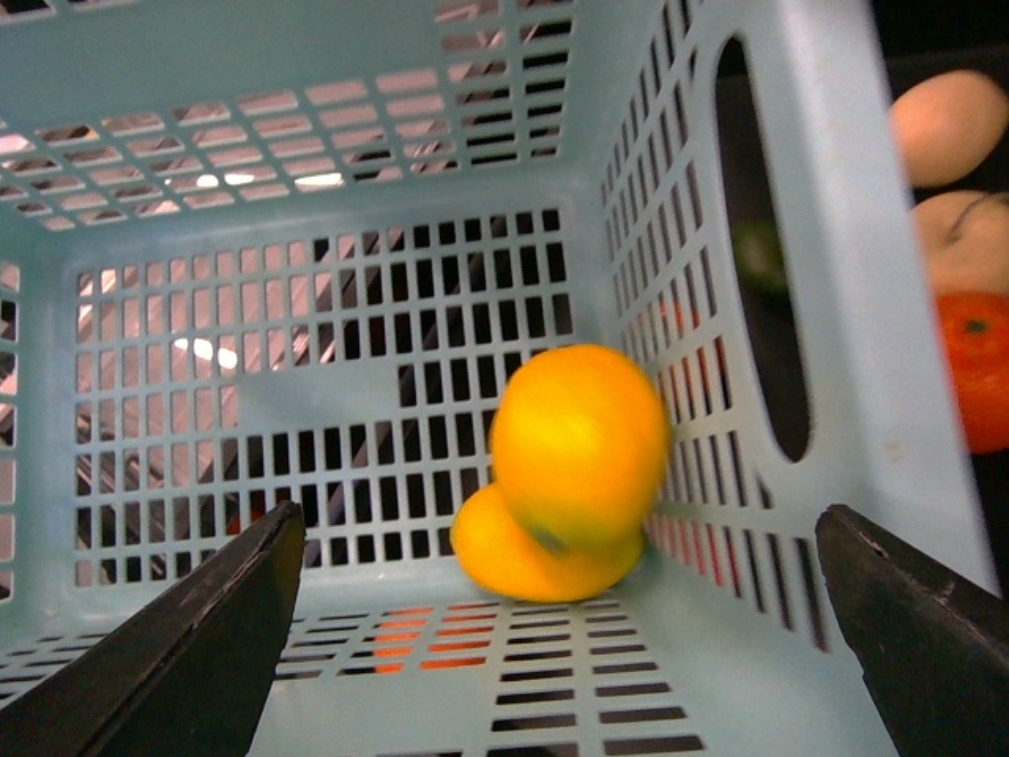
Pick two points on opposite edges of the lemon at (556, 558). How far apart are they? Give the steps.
True size ≈ 8.0 cm
Edge pixels: (452, 525), (621, 579)
Apparent size = √((621 - 452)² + (579 - 525)²) = 177 px
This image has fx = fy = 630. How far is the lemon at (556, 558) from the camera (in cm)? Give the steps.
Depth = focal length · true size / apparent size = 630 · 8.0 / 177 = 28.5 cm
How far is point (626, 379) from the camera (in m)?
0.236
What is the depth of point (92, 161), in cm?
28.6
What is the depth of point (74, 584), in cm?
33.1
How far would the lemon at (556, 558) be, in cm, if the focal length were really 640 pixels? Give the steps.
Depth = focal length · true size / apparent size = 640 · 8.0 / 177 = 28.9 cm
